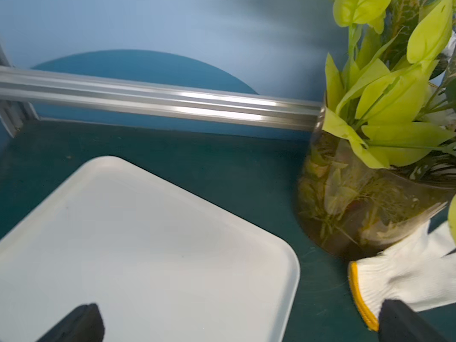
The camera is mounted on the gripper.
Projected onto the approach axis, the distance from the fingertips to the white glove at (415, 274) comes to 17 centimetres.
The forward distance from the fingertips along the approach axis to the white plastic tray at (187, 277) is 15 centimetres.
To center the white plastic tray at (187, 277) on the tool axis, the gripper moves 6 centimetres to the left and 18 centimetres down.
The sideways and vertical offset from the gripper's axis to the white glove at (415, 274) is 20 centimetres to the right and 19 centimetres down.
